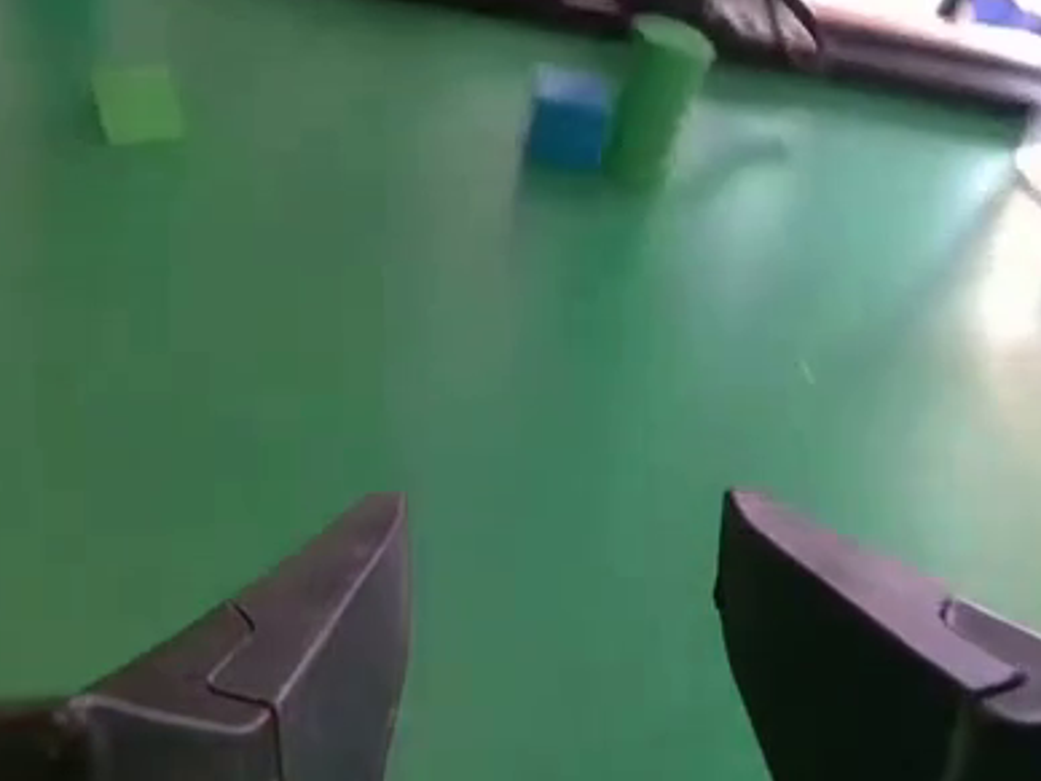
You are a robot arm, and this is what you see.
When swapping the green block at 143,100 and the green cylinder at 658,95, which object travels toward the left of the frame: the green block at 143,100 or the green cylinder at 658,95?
The green cylinder.
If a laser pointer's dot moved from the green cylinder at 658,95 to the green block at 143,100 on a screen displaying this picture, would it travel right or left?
Left.
